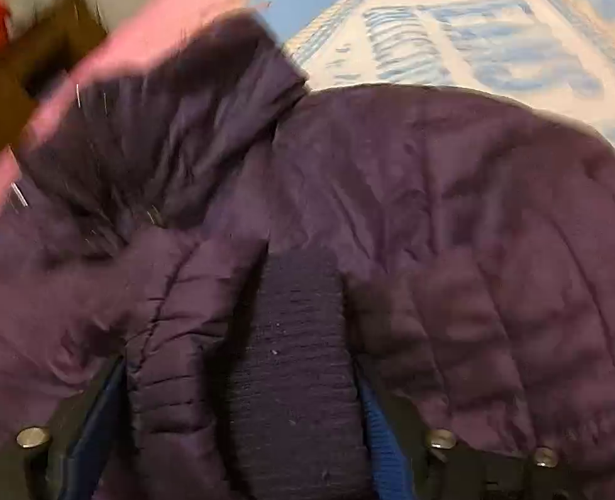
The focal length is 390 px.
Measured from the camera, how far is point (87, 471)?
64 millimetres

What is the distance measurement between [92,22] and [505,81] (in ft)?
7.406

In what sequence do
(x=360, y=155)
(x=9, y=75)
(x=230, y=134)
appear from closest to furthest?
1. (x=360, y=155)
2. (x=230, y=134)
3. (x=9, y=75)

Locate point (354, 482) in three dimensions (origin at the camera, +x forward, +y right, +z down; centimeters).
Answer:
(8.4, 1.4, 5.8)

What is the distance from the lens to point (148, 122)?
191 millimetres

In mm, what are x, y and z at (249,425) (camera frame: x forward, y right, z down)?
(93, -14, 46)

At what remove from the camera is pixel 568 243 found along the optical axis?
9.7 cm

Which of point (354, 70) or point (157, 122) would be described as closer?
point (157, 122)

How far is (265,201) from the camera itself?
16.3 centimetres

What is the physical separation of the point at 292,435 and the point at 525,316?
0.069m

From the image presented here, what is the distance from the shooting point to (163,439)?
3.34 inches

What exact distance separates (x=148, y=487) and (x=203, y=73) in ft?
0.657

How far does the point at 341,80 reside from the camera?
0.842ft

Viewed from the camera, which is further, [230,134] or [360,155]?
[230,134]

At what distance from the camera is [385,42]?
0.272m

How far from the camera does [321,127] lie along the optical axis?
0.577ft

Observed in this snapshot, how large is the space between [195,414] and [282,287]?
4.5cm

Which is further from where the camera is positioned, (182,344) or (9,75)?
(9,75)

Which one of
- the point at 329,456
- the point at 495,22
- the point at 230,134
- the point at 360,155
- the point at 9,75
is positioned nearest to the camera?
the point at 329,456

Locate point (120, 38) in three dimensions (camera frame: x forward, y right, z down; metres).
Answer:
(0.670, -0.380, -0.465)

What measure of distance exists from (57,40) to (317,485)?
212.5 cm

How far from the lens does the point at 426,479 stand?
0.067 metres

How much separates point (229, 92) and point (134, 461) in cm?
18.5
